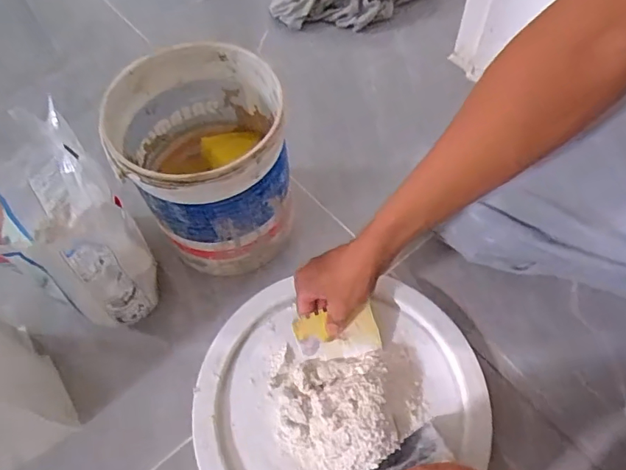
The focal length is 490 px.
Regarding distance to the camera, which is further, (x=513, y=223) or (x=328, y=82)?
(x=328, y=82)

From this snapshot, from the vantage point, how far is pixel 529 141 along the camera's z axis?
0.367 meters

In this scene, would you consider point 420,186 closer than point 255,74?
Yes

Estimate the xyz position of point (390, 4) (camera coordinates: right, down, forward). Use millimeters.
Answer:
(129, -383, 823)

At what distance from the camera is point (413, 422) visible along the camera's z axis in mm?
511

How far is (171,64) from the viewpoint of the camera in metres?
0.532

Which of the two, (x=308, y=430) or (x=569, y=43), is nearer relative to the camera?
(x=569, y=43)

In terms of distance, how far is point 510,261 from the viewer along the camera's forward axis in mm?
524

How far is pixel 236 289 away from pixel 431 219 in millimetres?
277

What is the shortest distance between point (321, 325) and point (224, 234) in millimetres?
144

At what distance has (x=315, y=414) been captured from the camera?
50.6 cm

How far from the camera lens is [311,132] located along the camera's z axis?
0.753m

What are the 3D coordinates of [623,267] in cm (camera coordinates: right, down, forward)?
(28.6, 3.0, 45.6)

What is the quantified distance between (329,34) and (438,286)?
18.93 inches

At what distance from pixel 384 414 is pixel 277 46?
61.4cm

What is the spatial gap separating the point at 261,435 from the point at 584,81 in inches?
16.81

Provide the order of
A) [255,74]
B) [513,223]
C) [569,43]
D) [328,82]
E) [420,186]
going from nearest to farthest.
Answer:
[569,43], [420,186], [513,223], [255,74], [328,82]

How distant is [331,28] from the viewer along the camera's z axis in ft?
2.750

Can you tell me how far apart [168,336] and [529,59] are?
47.3 cm

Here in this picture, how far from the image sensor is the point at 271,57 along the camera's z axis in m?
0.820

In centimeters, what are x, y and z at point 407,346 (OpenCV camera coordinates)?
(10.6, 12.5, 55.4)

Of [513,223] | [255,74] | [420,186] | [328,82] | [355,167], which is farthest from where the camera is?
[328,82]

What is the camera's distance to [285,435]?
0.502 metres
